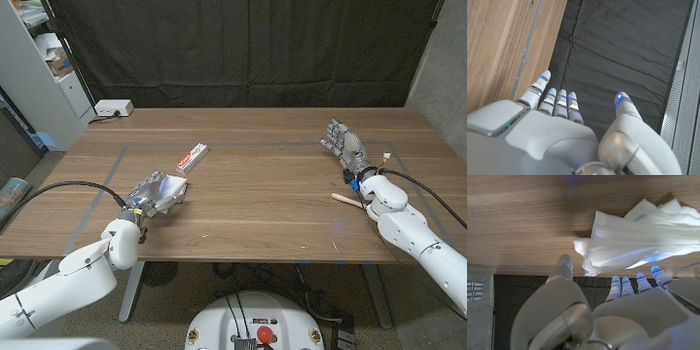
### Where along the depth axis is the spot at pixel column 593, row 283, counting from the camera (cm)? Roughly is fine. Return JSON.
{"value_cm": 78}

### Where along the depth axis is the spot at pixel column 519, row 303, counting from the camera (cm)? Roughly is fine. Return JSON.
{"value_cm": 96}

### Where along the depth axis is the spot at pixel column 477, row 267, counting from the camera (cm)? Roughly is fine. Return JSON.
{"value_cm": 58}

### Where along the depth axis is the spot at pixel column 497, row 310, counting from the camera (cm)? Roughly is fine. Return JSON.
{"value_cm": 102}

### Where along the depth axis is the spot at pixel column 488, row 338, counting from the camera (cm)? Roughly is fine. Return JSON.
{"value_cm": 99}

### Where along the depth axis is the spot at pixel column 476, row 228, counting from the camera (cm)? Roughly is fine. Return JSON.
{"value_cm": 17}

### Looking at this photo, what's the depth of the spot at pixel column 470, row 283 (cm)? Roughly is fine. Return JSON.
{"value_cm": 48}

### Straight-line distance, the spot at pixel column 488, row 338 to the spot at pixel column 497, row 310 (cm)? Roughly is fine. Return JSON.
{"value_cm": 21}

